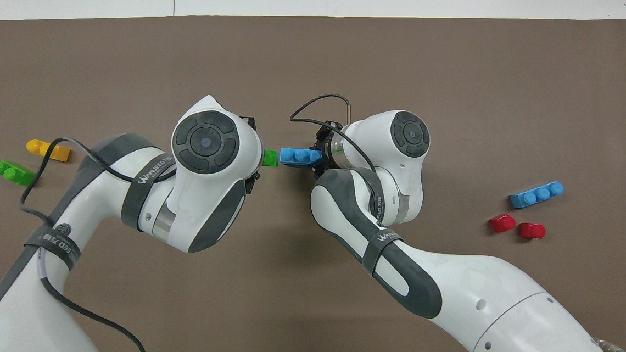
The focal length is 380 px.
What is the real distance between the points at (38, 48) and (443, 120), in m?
0.983
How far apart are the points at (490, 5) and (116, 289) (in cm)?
108.5
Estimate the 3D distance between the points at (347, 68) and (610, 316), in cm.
79.9
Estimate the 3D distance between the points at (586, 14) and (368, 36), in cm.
53.0
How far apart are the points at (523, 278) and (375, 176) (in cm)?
23.1
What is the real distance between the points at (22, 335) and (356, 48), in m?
0.790
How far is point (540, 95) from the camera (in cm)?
88.1
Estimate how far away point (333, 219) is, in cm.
52.7
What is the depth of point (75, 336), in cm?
34.7
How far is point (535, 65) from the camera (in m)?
0.887
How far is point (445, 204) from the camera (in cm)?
84.9
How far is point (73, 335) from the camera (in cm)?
34.6
